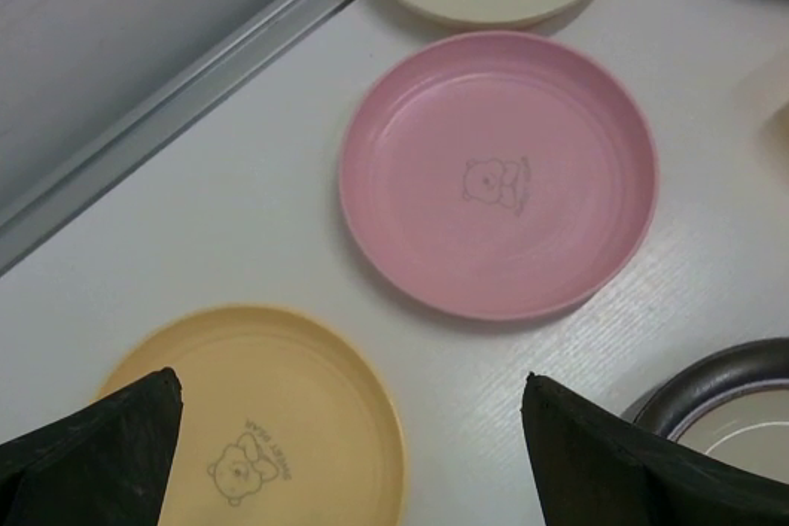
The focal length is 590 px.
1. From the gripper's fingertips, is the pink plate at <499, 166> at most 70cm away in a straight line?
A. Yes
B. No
A
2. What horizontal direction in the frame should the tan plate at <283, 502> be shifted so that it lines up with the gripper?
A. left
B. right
B
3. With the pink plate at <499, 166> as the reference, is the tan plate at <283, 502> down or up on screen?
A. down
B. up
A
